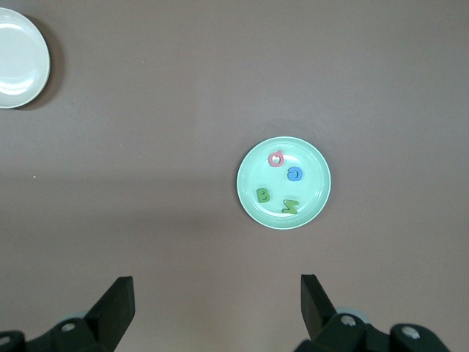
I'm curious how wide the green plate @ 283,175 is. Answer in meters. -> Roughly 0.199 m.
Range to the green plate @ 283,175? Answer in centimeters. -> Roughly 61.9 cm.
